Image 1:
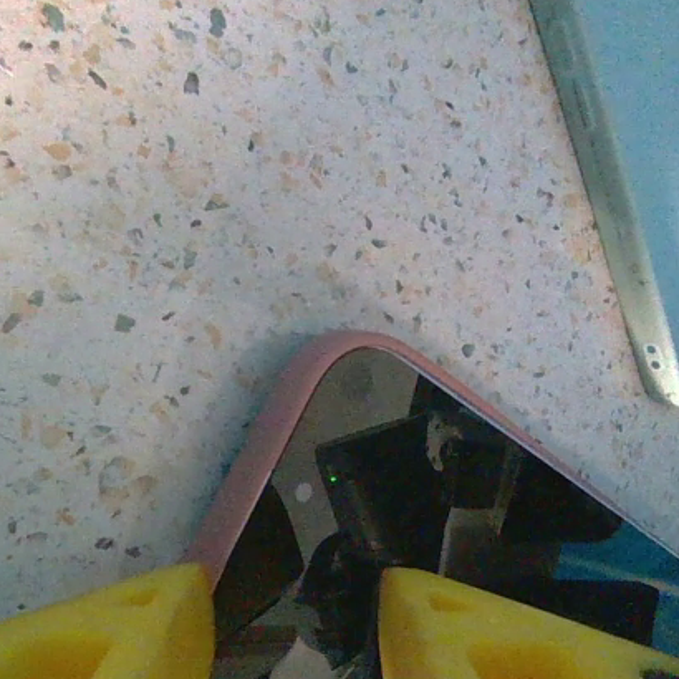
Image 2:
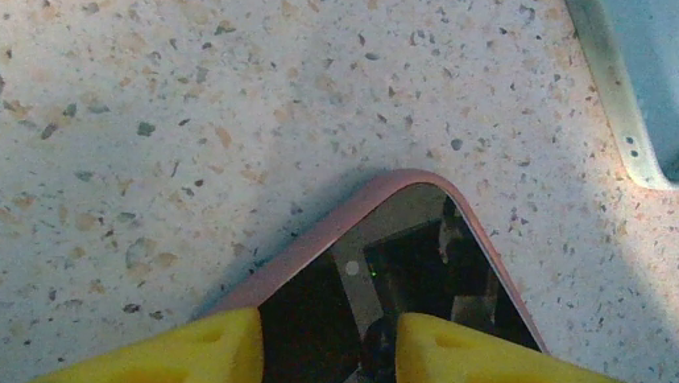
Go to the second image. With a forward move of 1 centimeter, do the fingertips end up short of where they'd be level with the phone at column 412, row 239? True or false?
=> True
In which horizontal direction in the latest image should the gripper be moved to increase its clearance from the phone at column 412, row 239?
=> Left
